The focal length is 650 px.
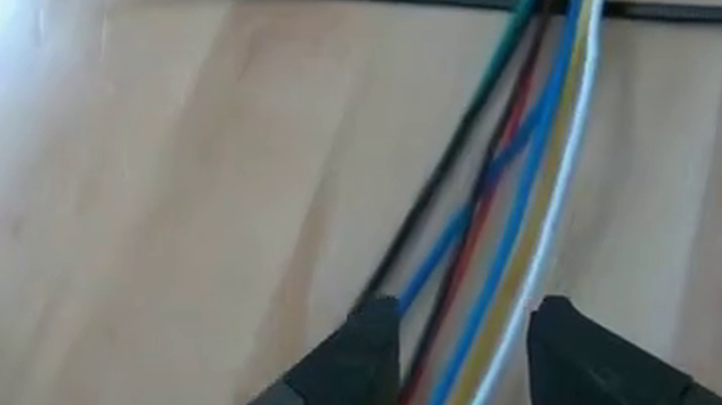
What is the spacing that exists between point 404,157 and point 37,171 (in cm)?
10.6

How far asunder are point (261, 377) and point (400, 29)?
4.00 inches

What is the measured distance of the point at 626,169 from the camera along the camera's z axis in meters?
0.160

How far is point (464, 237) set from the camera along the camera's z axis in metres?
0.161

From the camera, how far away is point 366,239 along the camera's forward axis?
0.166 meters

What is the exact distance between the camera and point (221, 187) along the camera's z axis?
0.585ft

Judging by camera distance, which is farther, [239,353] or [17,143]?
[17,143]

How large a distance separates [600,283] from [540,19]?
2.94 inches

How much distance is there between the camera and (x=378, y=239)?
165mm

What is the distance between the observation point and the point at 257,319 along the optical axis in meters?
0.164

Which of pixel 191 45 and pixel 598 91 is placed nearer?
pixel 598 91

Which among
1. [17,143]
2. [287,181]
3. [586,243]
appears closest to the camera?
[586,243]

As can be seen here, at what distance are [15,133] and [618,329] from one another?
0.577ft

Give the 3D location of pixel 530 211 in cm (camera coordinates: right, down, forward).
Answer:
(4.2, 0.2, 16.0)

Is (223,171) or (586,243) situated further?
(223,171)

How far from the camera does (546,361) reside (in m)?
0.089

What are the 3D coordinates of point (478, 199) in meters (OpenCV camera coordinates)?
(0.030, -0.001, 0.163)

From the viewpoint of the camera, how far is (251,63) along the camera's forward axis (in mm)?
190

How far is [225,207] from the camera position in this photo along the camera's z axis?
0.176m

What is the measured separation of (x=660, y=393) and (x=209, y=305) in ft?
0.400

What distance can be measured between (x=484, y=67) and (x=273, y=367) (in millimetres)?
96

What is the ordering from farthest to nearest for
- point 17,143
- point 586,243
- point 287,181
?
point 17,143 > point 287,181 > point 586,243

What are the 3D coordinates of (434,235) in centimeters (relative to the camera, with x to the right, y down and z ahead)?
(1.9, 0.8, 16.3)
